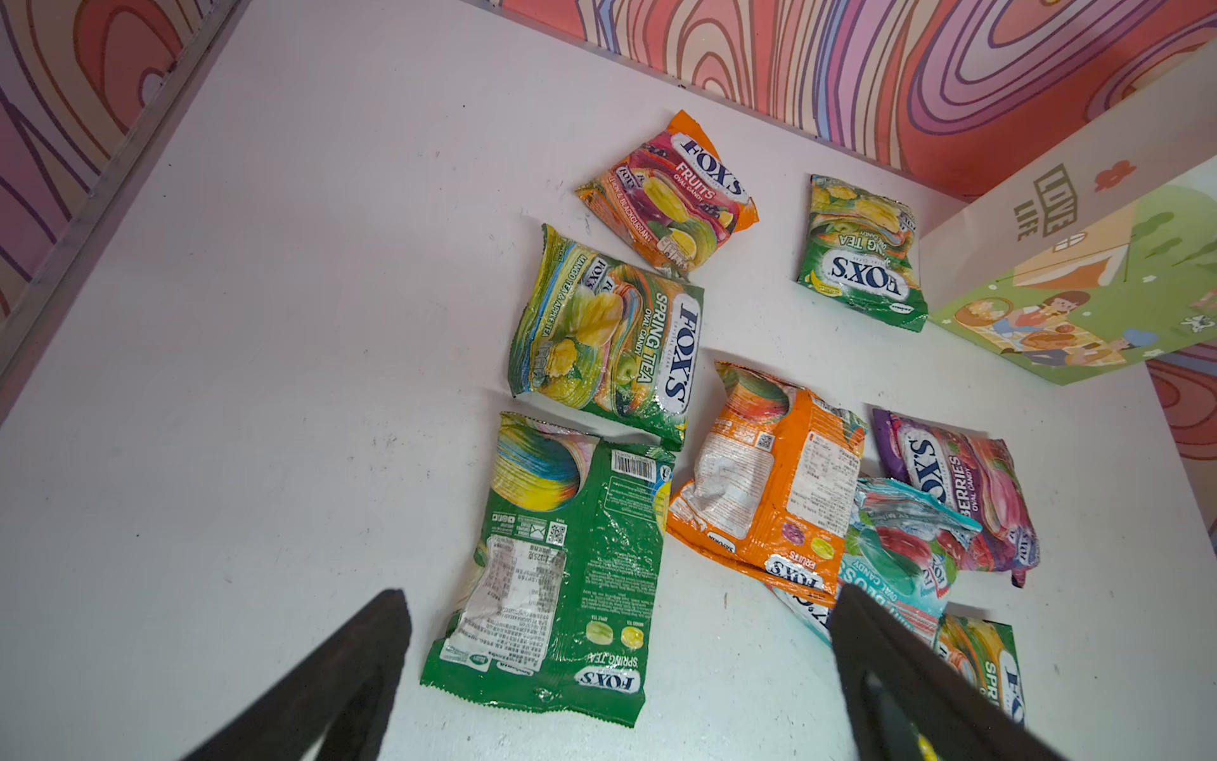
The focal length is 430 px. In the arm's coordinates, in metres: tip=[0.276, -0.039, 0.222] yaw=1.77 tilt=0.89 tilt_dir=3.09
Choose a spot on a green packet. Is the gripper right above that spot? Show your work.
Green packet: pixel (560, 566)
Spot straight below the gripper: (517, 580)
Offset right in the picture ≈ 0.026 m
Offset up in the picture ≈ 0.007 m
Picture right, in the arm's axes = (cos(yaw), sin(yaw)) = (cos(1.77), sin(1.77)) = (-0.198, 0.980)
Picture up, in the arm's axes = (-sin(yaw), cos(yaw)) = (-0.980, -0.198)
Move = offset right × picture right + offset up × picture up = 0.026 × (-0.198, 0.980) + 0.007 × (-0.980, -0.198) = (-0.012, 0.024) m
New position = tip + move = (0.276, -0.039) + (-0.012, 0.024) = (0.264, -0.015) m
Length of the move = √((-0.012)² + 0.024²) = 0.027 m
Lined up (within 0.02 m)? 0.027 ≥ 0.02, so no
